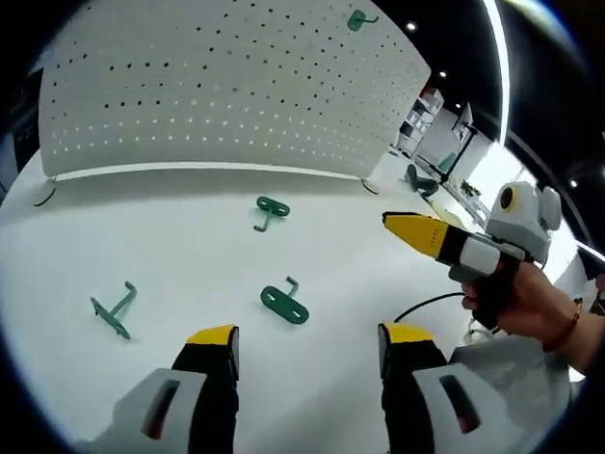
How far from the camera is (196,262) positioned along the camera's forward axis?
0.170 m

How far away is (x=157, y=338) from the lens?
105 mm

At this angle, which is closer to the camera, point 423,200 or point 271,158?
point 271,158

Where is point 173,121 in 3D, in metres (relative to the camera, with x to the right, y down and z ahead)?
(-0.172, -0.141, 0.206)

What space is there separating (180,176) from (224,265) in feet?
0.525

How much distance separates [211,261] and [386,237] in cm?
29.3

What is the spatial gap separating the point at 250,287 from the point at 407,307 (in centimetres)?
20.3

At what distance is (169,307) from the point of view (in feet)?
0.421

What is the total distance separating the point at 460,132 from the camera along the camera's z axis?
1406mm

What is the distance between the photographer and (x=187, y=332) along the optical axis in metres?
0.122

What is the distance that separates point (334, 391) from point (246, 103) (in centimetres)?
34.8

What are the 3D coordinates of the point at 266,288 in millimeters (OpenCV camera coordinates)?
(-30, 51, 163)

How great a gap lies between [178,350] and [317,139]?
1.220 feet

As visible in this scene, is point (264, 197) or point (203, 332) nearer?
point (203, 332)

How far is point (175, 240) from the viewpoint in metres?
0.176

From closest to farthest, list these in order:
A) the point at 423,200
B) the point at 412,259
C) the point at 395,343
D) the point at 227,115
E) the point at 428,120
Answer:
the point at 395,343
the point at 227,115
the point at 412,259
the point at 423,200
the point at 428,120

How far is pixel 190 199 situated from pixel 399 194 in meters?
0.588

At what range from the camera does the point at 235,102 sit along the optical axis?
0.234 metres

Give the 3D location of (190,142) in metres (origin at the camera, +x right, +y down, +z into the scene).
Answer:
(-0.161, -0.122, 0.242)

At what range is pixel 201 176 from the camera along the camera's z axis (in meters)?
0.264

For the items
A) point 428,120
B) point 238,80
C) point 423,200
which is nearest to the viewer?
point 238,80

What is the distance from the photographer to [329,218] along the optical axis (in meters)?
0.314

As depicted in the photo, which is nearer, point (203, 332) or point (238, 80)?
point (203, 332)
